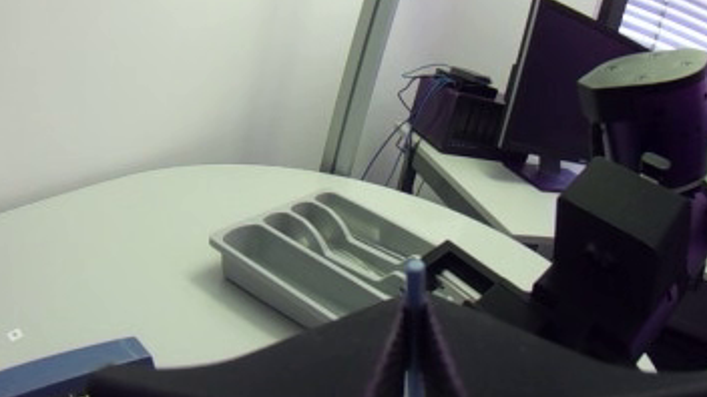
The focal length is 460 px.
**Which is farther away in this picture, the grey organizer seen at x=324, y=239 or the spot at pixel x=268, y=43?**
The spot at pixel x=268, y=43.

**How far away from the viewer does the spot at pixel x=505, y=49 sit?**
1.960 meters.

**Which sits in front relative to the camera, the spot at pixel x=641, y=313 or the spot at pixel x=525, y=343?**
The spot at pixel x=525, y=343.

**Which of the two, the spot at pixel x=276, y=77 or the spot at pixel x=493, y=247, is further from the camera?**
The spot at pixel x=276, y=77.

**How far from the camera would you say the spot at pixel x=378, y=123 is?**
1.639 meters.

